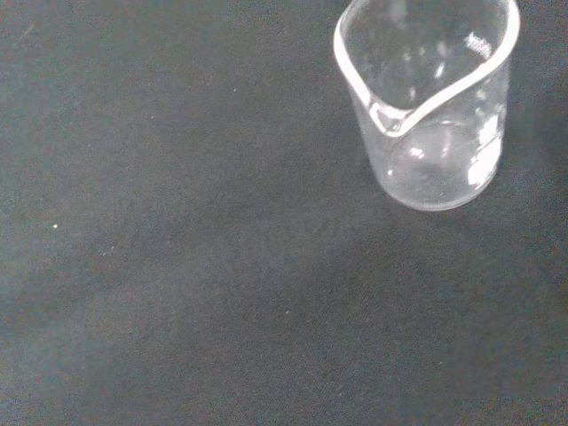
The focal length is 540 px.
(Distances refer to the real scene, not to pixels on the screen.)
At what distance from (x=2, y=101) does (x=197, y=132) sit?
136 mm

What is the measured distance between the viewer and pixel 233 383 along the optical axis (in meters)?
0.21

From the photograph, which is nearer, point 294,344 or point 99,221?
point 294,344

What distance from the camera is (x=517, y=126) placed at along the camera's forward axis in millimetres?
230

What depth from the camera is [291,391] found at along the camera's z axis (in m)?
0.20

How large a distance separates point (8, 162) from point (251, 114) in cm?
13.9

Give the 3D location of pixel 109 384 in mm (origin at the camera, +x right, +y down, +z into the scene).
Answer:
(-72, 70, 223)

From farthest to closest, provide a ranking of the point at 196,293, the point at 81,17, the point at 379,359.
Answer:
the point at 81,17
the point at 196,293
the point at 379,359

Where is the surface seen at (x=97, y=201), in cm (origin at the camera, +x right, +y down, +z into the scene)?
(-9.4, -0.6, 27.0)

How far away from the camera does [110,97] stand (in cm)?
30.3

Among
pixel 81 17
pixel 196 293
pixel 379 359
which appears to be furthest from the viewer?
pixel 81 17

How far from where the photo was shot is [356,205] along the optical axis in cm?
23.2

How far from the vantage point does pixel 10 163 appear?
29.9 cm

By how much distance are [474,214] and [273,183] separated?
8.8cm

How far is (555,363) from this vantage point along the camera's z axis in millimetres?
185

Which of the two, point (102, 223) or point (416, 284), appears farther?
point (102, 223)

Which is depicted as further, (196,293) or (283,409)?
(196,293)

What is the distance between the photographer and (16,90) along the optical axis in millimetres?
326

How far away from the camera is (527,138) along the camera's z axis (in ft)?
0.74

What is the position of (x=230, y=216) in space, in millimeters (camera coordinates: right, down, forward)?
(-26, 1, 246)

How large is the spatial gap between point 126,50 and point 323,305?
19.9cm

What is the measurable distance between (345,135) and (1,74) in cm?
22.6

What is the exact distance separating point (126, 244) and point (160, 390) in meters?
0.07
